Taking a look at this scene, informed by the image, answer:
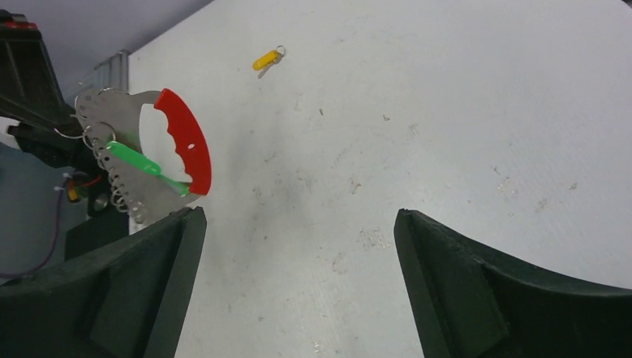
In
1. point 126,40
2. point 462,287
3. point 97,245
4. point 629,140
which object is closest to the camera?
point 462,287

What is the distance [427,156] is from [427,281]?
0.311 meters

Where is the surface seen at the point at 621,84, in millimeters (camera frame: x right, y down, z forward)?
(308, -96, 358)

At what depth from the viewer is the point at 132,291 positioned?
0.284ft

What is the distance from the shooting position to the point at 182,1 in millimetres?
704

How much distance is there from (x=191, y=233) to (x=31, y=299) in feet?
0.254

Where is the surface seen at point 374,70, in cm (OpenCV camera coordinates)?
(8.0, -14.9, 48.1)

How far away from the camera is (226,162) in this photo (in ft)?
1.693

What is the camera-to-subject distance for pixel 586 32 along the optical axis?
39.2 cm

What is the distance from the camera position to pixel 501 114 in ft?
1.285

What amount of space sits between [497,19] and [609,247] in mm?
291

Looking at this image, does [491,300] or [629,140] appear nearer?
[491,300]

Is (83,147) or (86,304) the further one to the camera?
(83,147)

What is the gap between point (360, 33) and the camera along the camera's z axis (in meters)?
0.517

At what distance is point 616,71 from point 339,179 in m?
0.309

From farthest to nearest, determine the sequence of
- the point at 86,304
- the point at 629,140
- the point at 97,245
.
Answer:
the point at 97,245 > the point at 629,140 > the point at 86,304

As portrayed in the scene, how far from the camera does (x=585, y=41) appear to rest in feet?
1.273

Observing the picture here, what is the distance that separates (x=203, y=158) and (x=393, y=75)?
0.290 metres

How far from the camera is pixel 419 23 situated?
0.482 meters

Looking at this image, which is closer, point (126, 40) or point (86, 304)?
point (86, 304)

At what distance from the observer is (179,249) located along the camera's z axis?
0.119m

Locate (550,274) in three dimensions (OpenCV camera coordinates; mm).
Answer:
(52, 21, 79)
